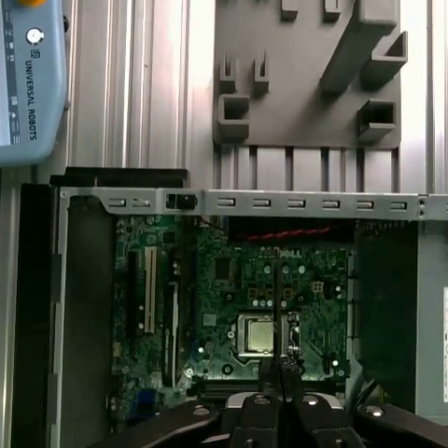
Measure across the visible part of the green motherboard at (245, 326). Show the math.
True size ≈ 24.1 cm
Opposite edges: (114, 323), (345, 329)
Size in pixels = sqrt((345 - 114)^2 + (329 - 323)^2) = 231 px
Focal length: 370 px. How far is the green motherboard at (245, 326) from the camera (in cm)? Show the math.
Depth = focal length * true size / size in pixels = 370 * 24.1 / 231 = 38.6 cm
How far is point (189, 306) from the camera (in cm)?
34.8
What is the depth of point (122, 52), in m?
0.408
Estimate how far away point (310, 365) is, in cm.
38.6
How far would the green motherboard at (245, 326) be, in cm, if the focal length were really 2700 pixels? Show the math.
Depth = focal length * true size / size in pixels = 2700 * 24.1 / 231 = 281.7 cm
